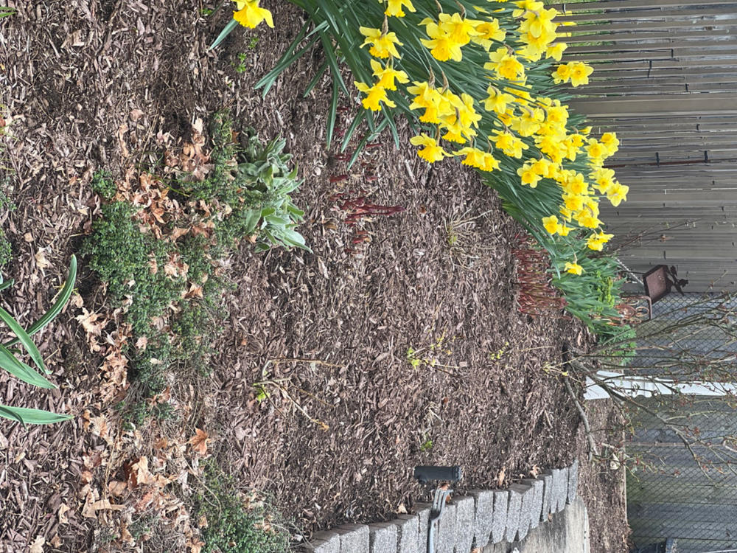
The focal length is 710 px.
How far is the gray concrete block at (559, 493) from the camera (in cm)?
484.0
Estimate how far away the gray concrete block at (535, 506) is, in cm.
445.7
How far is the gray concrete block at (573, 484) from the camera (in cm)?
526.8
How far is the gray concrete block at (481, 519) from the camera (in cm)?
376.4
